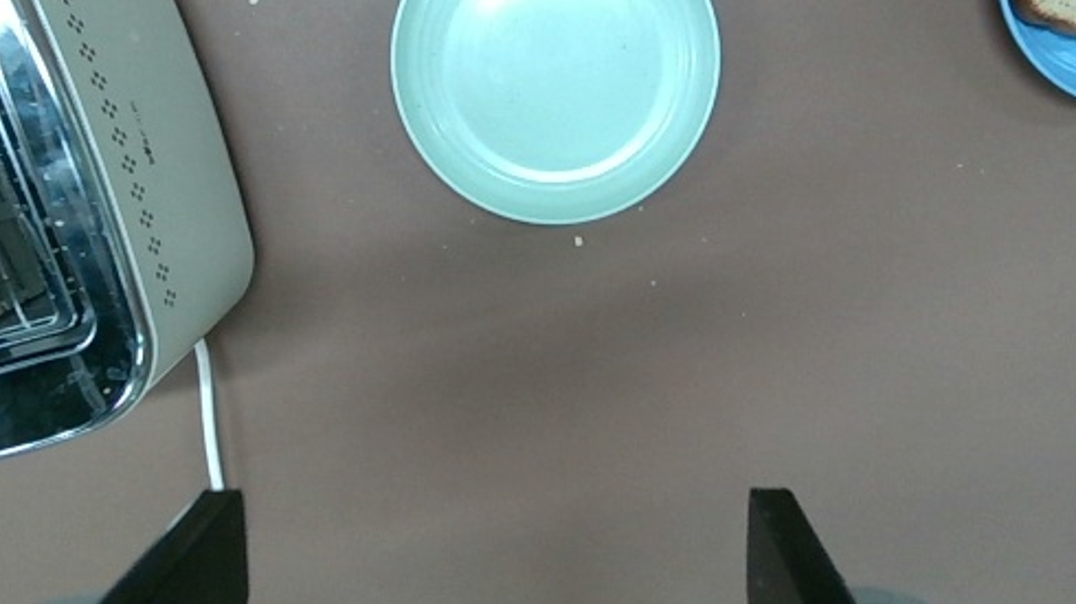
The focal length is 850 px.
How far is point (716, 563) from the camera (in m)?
0.607
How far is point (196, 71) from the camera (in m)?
0.503
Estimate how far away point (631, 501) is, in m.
0.595
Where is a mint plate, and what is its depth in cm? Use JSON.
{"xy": [556, 58], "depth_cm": 53.1}
